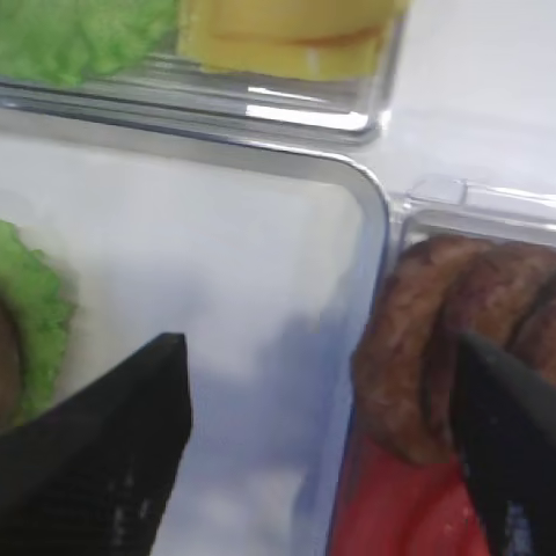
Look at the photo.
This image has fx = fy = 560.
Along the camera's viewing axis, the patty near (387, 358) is 18.9 cm out.
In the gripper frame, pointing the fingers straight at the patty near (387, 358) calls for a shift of 2.2 cm to the right and 3.1 cm down.
